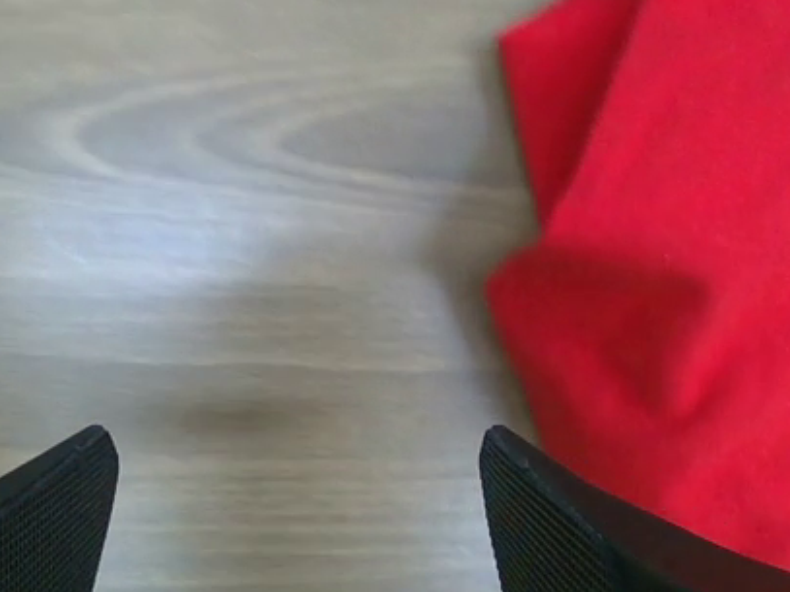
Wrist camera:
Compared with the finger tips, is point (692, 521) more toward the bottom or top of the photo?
Bottom.
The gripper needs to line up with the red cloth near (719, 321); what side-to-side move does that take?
Right 10.8 cm.
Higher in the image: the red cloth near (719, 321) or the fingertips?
The red cloth near (719, 321).
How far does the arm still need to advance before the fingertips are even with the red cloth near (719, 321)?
About 4.9 cm.
